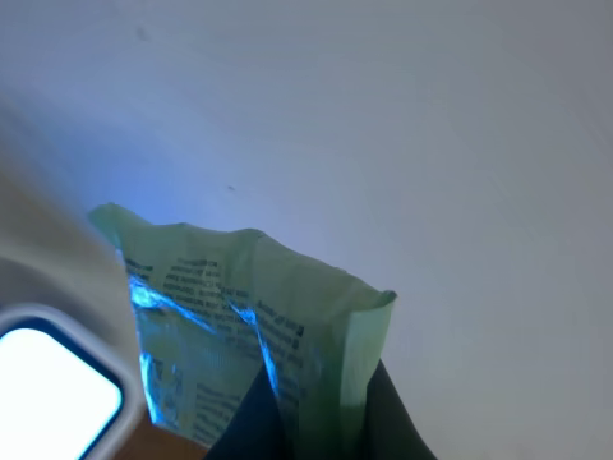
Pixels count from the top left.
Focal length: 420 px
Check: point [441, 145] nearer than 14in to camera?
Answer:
yes
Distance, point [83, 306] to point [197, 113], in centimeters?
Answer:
Around 13.9cm.
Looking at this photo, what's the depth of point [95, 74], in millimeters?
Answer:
Maybe 176mm.
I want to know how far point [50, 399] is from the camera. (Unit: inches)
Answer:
Its depth is about 7.9in.
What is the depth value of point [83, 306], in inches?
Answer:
Roughly 9.4in.
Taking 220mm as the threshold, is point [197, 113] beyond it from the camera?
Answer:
no
